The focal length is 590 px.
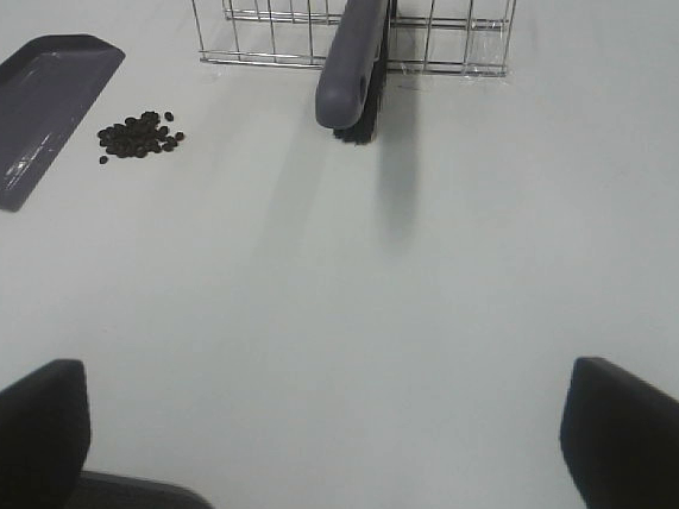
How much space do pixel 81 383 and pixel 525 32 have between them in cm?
59.2

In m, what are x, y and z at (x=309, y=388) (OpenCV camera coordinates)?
(-0.018, 0.082, 0.367)

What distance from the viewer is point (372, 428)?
35.1cm

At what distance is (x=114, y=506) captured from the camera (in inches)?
12.89

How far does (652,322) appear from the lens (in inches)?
15.42

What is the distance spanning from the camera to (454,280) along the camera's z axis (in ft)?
1.361

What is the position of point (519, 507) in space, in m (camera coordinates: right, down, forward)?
(0.095, 0.135, 0.324)

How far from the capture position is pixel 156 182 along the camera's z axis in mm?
479

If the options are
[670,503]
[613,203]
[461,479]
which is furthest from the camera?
[613,203]

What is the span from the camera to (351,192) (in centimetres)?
46.9

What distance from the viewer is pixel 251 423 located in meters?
0.354

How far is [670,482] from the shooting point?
0.091 m

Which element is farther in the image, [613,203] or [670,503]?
[613,203]

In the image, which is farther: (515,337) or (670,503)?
(515,337)

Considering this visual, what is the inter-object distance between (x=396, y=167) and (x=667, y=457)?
406 mm

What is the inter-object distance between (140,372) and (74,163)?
0.214 m

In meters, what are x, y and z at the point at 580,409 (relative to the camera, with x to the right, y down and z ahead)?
(0.046, 0.030, 0.117)

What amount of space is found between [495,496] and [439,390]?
0.213 feet

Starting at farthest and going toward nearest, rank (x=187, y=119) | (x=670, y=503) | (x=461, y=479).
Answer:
1. (x=187, y=119)
2. (x=461, y=479)
3. (x=670, y=503)

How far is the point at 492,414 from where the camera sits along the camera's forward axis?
355 millimetres

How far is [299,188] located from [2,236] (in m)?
0.226

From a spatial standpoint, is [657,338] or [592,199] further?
[592,199]

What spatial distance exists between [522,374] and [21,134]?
450 mm
